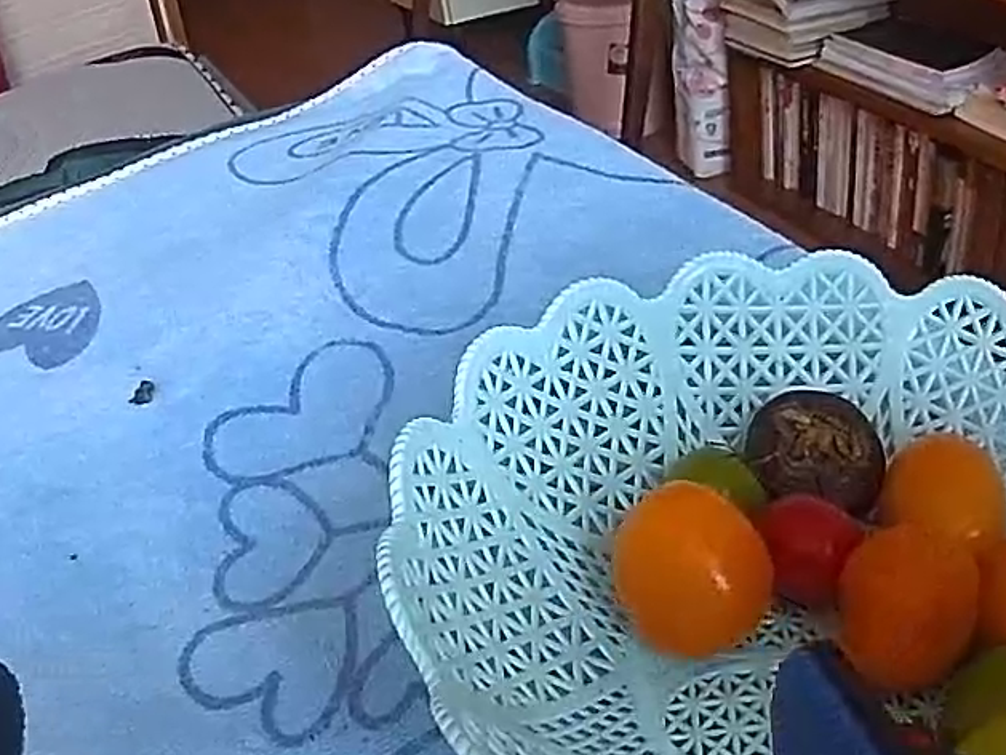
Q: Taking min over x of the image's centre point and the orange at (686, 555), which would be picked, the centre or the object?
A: The centre.
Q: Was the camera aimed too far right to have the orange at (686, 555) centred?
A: No.
